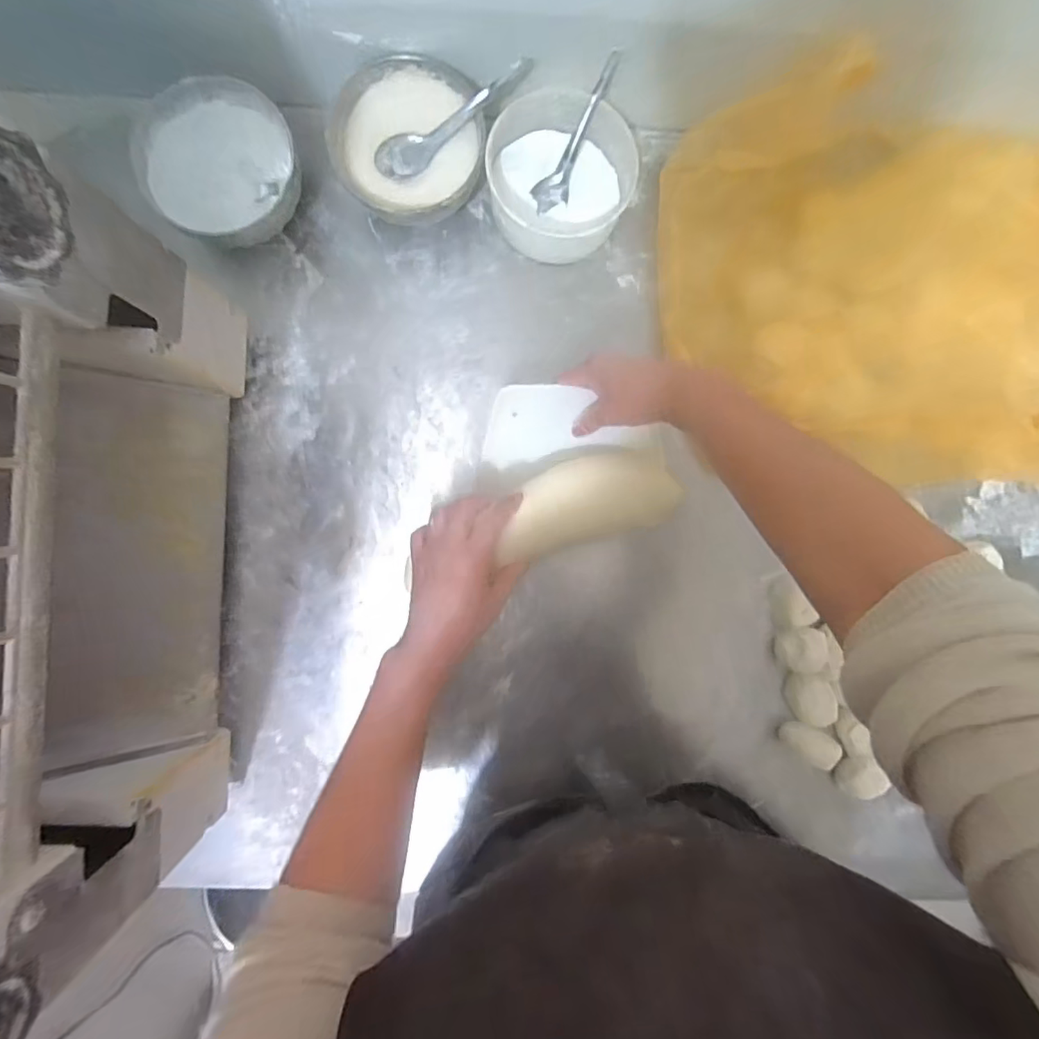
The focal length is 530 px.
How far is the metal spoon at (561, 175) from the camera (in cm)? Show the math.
Opposite edges: (621, 55), (536, 203)
Physical size across the view ~ 16.2 cm
Size in the image = sqrt((621 - 536)**2 + (203 - 55)**2) = 171 px
Distance = focal length * physical size / size in the image = 530 * 16.2 / 171 = 50.2 cm
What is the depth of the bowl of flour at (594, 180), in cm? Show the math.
Opposite edges: (562, 88), (562, 265)
Physical size across the view ~ 17.0 cm
Size in the image = 265 - 88 = 177 px
Distance = focal length * physical size / size in the image = 530 * 17.0 / 177 = 50.9 cm
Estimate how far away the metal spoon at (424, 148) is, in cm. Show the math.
Opposite edges: (374, 164), (531, 69)
Physical size across the view ~ 16.7 cm
Size in the image = sqrt((531 - 374)**2 + (164 - 69)**2) = 184 px
Distance = focal length * physical size / size in the image = 530 * 16.7 / 184 = 48.1 cm
